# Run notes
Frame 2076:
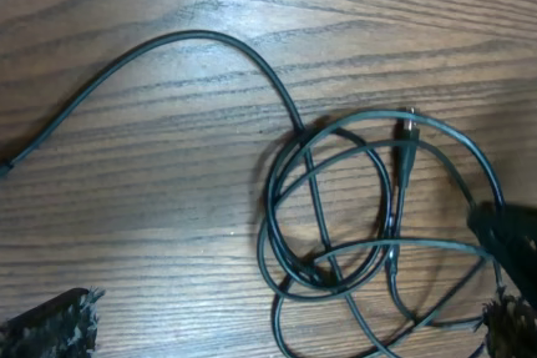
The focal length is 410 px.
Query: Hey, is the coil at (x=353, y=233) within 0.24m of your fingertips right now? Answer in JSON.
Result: {"result": true}
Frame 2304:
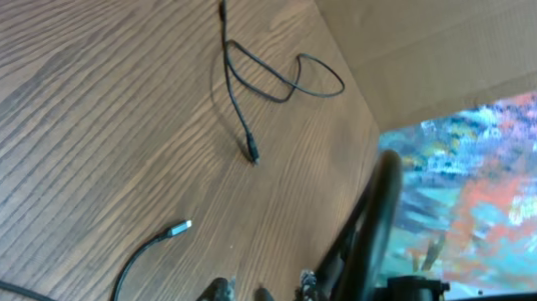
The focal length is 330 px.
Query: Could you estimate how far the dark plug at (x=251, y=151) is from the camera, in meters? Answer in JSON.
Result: {"result_m": 0.436}
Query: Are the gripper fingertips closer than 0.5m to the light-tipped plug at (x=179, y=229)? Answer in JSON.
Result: {"result": true}
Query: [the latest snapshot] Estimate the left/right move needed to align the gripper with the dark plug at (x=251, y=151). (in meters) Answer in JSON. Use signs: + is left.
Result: {"left_m": 0.022}
